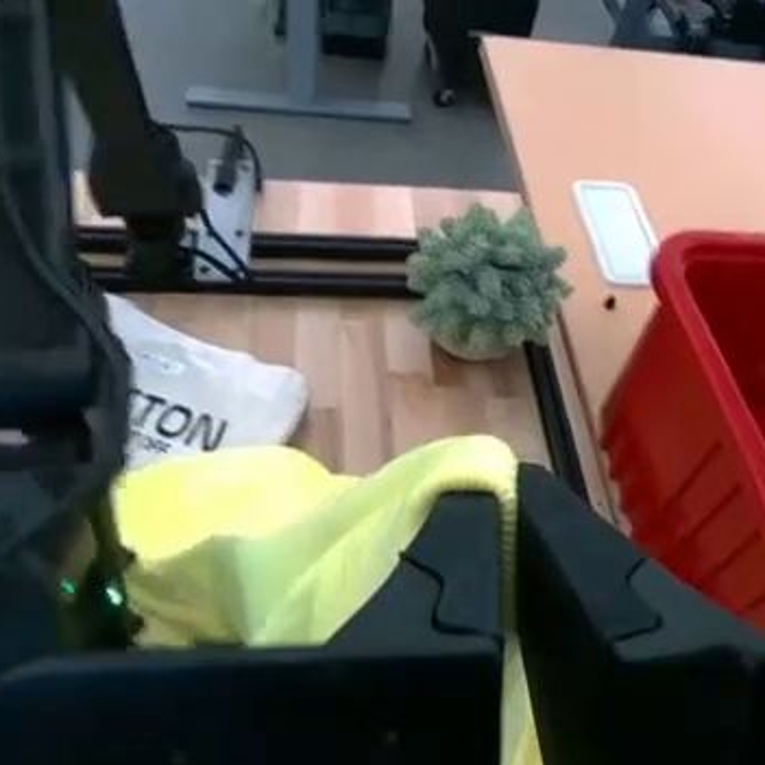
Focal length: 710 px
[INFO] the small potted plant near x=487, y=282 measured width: 12.6 cm
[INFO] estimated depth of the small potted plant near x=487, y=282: 59.6 cm
